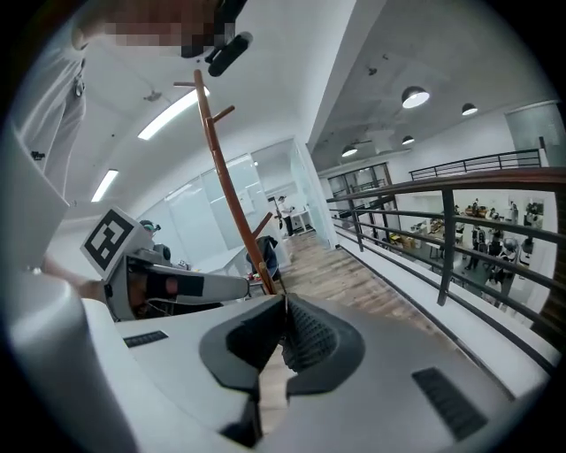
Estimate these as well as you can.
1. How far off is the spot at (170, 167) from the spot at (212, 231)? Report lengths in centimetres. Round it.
I'd say 183 centimetres.
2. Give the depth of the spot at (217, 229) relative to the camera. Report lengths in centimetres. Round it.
Around 260 centimetres.
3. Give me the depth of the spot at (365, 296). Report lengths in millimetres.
The depth is 1187 millimetres.
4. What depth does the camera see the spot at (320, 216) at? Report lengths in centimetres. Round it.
Somewhere near 270 centimetres.
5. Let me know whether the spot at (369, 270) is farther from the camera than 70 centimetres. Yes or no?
yes
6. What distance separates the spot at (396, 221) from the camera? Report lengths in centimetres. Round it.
Maybe 617 centimetres.
